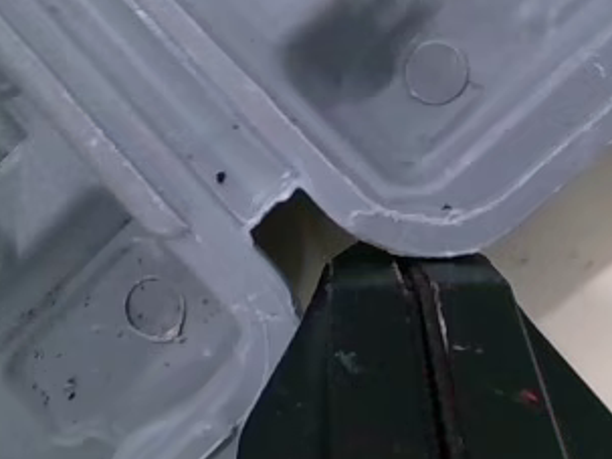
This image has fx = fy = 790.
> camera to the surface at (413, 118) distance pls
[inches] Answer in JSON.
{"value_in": 4}
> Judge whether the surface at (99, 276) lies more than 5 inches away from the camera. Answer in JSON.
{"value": false}
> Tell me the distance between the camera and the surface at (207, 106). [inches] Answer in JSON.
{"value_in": 4}
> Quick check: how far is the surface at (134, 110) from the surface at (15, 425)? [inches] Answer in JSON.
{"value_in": 2}
